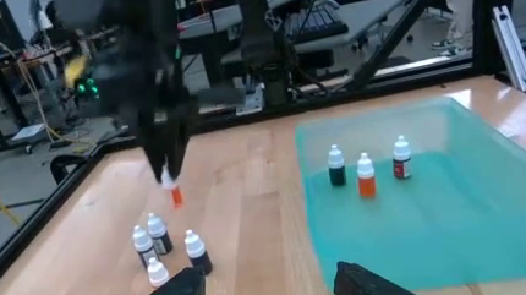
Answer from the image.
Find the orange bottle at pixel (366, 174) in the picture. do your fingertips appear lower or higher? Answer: Lower.
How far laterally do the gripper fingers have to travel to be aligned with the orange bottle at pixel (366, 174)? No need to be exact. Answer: Right 14 centimetres.
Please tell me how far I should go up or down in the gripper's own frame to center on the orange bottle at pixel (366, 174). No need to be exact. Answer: Down 6 centimetres.
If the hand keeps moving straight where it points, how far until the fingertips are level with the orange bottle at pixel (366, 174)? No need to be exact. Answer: 31 centimetres.
